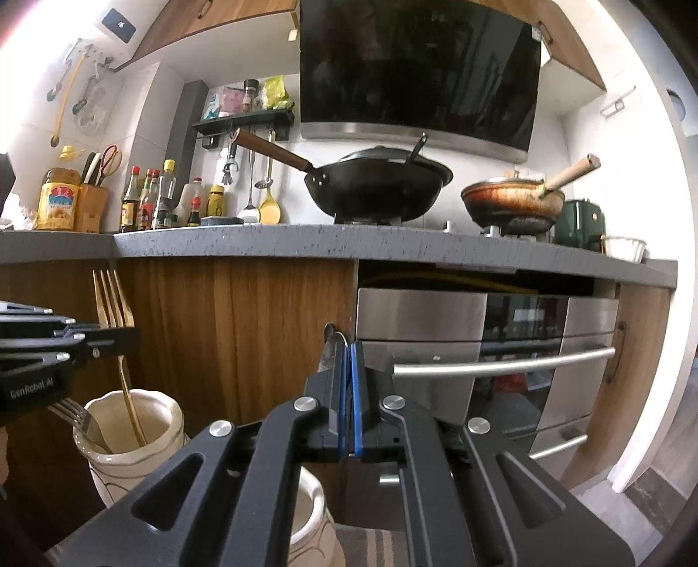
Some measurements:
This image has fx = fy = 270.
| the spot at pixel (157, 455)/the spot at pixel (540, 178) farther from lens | the spot at pixel (540, 178) |
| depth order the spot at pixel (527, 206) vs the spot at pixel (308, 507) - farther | the spot at pixel (527, 206) |
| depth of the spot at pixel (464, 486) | 54 mm |
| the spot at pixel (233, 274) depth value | 379 mm |
